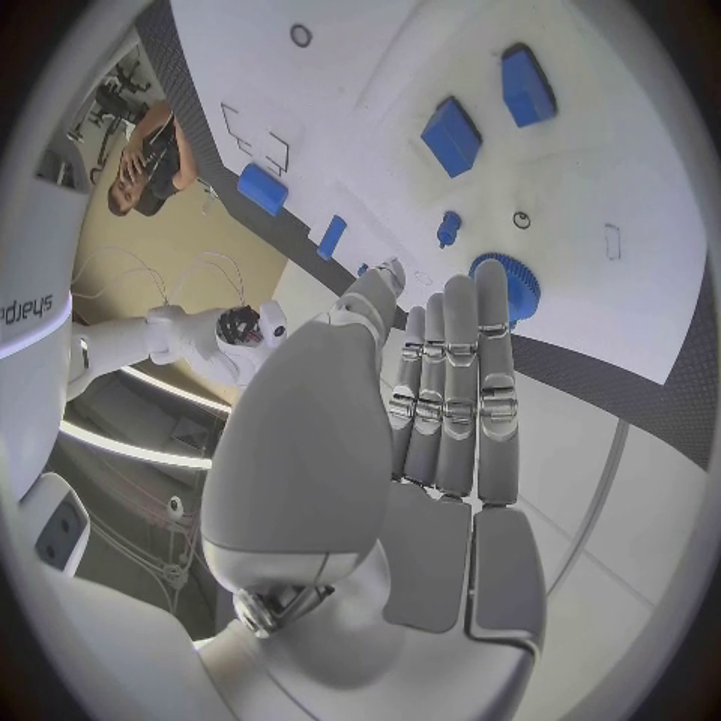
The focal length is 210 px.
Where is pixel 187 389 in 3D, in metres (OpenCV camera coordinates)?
(-2.263, 0.289, 1.997)

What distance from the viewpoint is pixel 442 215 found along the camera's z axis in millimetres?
126

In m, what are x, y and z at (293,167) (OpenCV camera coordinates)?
(-0.072, -0.157, 0.163)

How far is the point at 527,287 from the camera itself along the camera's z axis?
110mm

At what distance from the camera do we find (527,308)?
125 millimetres

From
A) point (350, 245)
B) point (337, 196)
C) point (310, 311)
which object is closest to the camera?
point (337, 196)

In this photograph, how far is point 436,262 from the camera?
183 mm

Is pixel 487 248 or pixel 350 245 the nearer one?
pixel 487 248

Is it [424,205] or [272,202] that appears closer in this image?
[424,205]

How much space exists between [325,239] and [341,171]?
61mm

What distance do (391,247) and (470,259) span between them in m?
0.09

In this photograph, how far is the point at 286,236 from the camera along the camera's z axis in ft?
1.38

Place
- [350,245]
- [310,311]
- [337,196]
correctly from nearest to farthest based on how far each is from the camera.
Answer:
[337,196], [350,245], [310,311]

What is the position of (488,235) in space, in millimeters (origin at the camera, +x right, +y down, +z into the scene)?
(84, -69, 112)

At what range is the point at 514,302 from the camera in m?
0.13

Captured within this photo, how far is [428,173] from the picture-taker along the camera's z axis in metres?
0.10

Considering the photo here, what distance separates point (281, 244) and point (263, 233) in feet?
0.23

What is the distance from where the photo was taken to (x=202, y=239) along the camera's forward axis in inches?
44.48

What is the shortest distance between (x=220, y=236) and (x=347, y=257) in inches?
58.34

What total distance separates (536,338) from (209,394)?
3.09 m

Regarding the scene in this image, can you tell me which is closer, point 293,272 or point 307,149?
point 307,149

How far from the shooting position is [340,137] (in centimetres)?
10.6

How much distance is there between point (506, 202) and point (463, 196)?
2.7 cm
